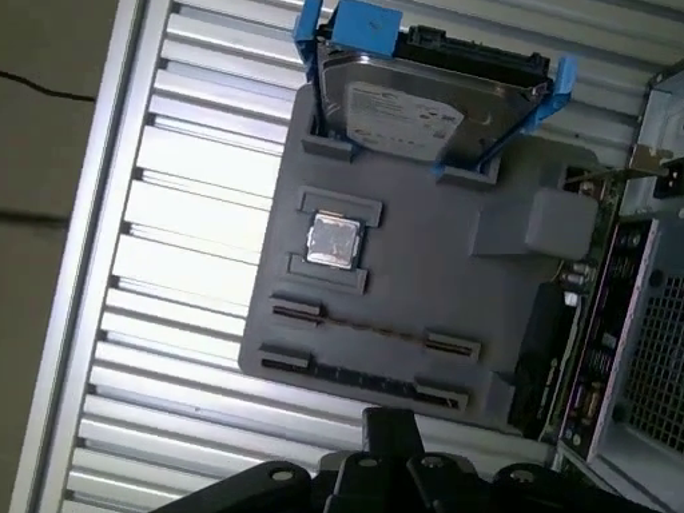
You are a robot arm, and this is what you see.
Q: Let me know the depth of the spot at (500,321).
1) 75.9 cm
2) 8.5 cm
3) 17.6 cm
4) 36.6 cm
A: 4
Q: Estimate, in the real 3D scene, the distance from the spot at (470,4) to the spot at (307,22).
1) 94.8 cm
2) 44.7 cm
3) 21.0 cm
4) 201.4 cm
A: 3
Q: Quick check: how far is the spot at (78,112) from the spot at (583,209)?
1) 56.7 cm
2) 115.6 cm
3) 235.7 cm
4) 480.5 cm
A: 2
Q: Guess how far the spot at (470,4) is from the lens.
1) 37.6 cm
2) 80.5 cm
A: 1
